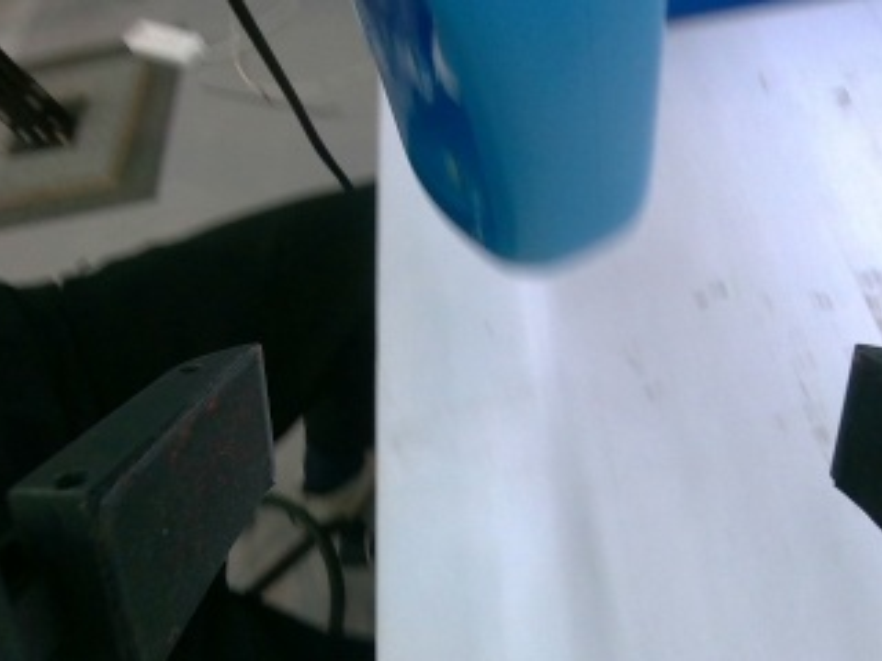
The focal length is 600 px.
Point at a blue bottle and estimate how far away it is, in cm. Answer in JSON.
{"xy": [519, 75], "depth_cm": 6.6}
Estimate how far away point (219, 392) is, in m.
0.076
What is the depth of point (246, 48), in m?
1.551
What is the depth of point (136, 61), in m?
1.580
